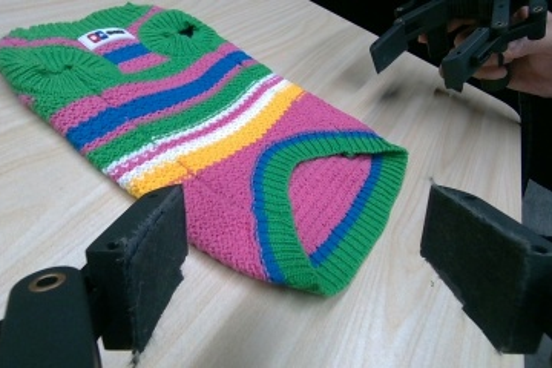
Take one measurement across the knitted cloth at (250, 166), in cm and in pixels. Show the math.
Physical size ≈ 26.7 cm
Opposite edges: (30, 27), (373, 244)
Apparent size = √((373 − 30)² + (244 − 27)²) = 406 px
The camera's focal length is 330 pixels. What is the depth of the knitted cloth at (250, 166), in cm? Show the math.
Distance = focal length × physical size / apparent size = 330 × 26.7 / 406 = 21.7 cm
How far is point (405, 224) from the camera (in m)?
0.21
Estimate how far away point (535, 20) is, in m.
0.22
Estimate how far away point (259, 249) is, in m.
0.16
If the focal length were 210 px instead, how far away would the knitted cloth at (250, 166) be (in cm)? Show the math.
Distance = focal length × physical size / apparent size = 210 × 26.7 / 406 = 13.8 cm
